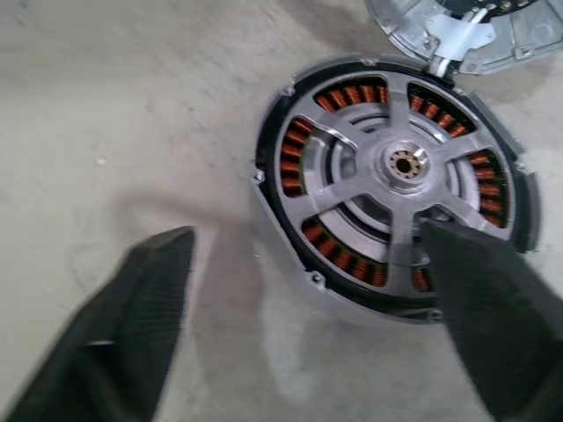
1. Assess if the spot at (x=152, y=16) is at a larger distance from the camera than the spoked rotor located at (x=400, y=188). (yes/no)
yes
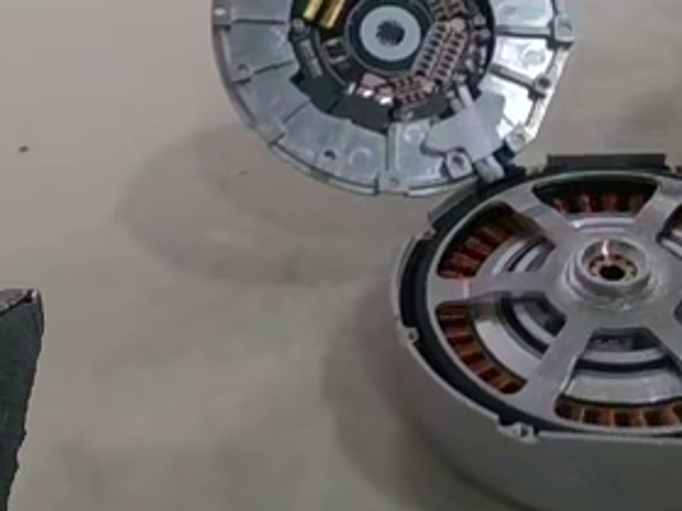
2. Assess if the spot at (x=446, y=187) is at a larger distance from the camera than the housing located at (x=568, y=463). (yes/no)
yes
